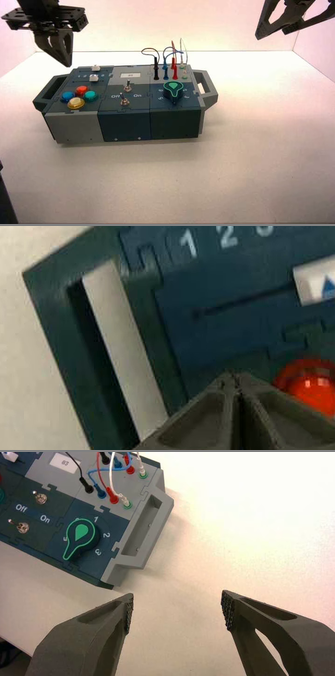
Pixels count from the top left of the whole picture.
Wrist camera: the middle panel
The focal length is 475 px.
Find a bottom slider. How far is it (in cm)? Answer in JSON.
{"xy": [321, 278], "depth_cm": 18.2}
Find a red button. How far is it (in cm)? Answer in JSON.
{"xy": [310, 385], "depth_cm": 19.2}
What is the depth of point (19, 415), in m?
0.295
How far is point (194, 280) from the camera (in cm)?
18.8
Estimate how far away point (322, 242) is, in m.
0.187
